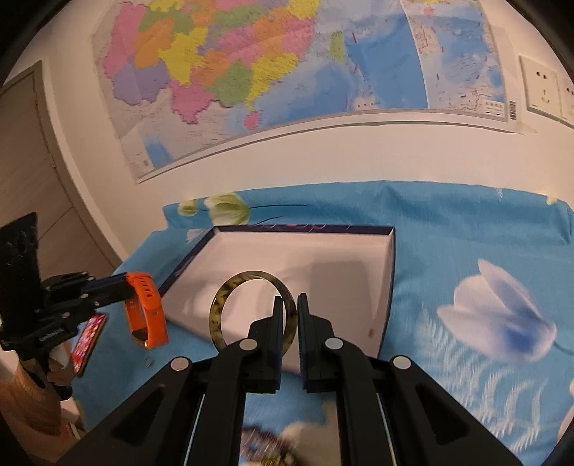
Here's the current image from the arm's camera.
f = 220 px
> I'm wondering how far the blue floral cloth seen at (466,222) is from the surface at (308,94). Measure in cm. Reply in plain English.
The straight-line distance between the surface at (308,94) and the blue floral cloth seen at (466,222) is 30.2 cm.
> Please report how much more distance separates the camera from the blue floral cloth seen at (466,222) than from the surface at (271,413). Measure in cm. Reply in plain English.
The camera's distance to the blue floral cloth seen at (466,222) is greater than its distance to the surface at (271,413) by 9.9 cm.
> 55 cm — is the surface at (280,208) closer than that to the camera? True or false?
True
